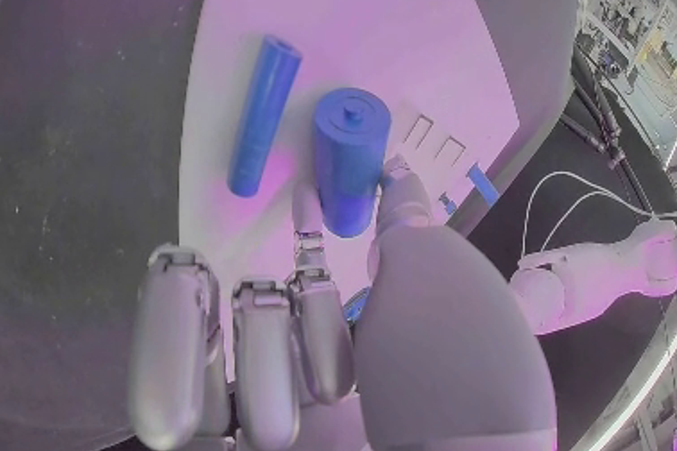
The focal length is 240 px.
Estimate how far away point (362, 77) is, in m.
0.10
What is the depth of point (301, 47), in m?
0.08
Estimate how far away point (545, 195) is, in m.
0.59
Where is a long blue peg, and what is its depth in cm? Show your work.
Position in the image: (262, 115)
Opposite edges: (234, 193), (284, 43)
Size in pixels = sqrt((284 - 234)**2 + (193 - 43)**2) = 158 px
Physical size ~ 4.8 cm
Depth = focal length * physical size / size in pixels = 240 * 4.8 / 158 = 7.3 cm
